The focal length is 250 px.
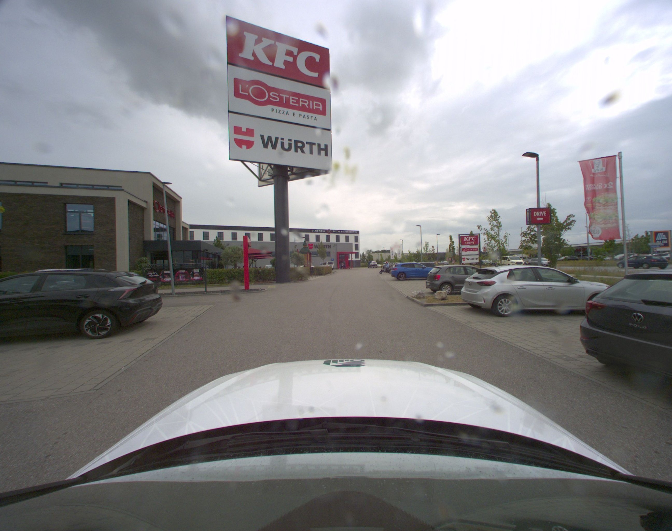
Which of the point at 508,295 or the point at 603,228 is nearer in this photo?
the point at 508,295

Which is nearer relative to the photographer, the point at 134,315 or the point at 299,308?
the point at 134,315

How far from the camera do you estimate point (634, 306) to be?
2915mm

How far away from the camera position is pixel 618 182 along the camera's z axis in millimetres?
11938

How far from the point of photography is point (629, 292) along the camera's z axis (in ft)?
11.5

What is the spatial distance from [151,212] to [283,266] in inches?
498

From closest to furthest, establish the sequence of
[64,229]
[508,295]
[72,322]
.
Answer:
[72,322] < [508,295] < [64,229]

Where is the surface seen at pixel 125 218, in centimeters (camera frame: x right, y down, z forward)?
(-1571, -328, 1840)

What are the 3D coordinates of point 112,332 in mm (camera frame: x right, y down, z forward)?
(-5104, 1522, 5636)

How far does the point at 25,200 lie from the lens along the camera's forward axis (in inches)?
652

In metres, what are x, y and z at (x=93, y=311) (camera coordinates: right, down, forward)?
(-5.59, 1.05, 5.68)

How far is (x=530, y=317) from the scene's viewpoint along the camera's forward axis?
683 centimetres

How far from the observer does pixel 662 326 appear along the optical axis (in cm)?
266

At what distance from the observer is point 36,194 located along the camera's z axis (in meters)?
16.7

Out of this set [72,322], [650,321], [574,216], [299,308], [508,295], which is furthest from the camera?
[574,216]

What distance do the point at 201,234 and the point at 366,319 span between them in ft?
273

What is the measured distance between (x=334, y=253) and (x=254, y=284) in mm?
44732

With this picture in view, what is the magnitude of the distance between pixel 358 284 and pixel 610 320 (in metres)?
15.8

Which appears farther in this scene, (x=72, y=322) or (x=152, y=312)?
(x=152, y=312)

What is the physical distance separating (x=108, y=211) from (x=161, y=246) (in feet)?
14.5

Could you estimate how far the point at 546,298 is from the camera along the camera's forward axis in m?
7.03

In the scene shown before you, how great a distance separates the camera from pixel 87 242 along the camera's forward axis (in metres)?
17.4

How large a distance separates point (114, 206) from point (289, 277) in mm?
13365
